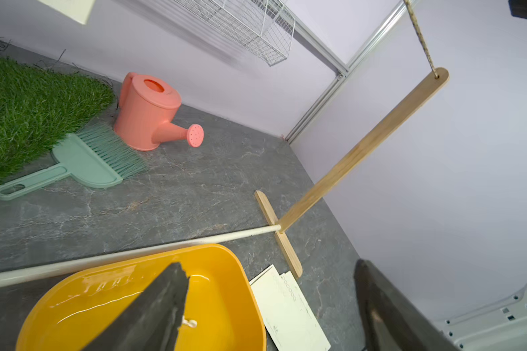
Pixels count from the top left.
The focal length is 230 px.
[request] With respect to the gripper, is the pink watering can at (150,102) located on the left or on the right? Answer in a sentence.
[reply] Measured against the claw, the pink watering can at (150,102) lies left.
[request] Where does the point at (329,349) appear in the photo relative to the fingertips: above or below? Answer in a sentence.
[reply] In the photo, the point at (329,349) is below the fingertips.
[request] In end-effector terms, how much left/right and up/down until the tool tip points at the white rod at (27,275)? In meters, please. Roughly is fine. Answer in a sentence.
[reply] Depth aside, aligning with the white rod at (27,275) needs a move of 0.26 meters left and 0.14 meters down.
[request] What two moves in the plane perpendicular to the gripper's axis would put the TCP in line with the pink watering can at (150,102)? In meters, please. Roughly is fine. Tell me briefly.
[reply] Go 0.21 meters left and 0.03 meters down.
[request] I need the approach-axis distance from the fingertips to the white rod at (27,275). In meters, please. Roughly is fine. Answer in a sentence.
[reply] Moving straight along its axis, the tool tip reaches the level of the white rod at (27,275) after 0.10 meters.
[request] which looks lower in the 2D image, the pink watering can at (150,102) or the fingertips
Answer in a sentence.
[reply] In the 2D image, the fingertips appear lower than the pink watering can at (150,102).
